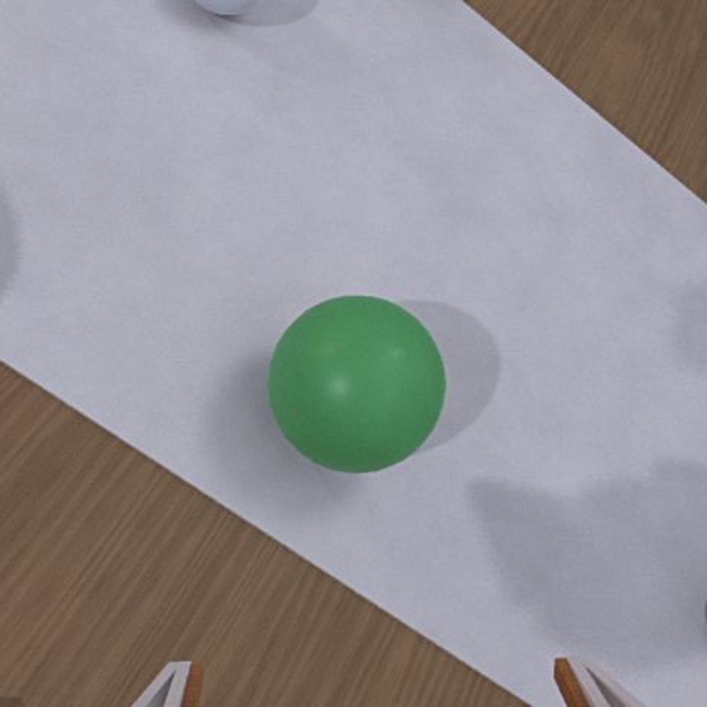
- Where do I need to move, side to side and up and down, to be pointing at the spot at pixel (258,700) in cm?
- Left: 3.1cm, then down: 9.4cm
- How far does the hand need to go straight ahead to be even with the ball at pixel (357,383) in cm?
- About 13.0cm
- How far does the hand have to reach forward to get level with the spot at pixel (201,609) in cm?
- About 12.5cm
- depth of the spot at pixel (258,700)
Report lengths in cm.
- About 27.5cm
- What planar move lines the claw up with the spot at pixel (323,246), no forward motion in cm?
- Left: 0.8cm, then up: 5.1cm
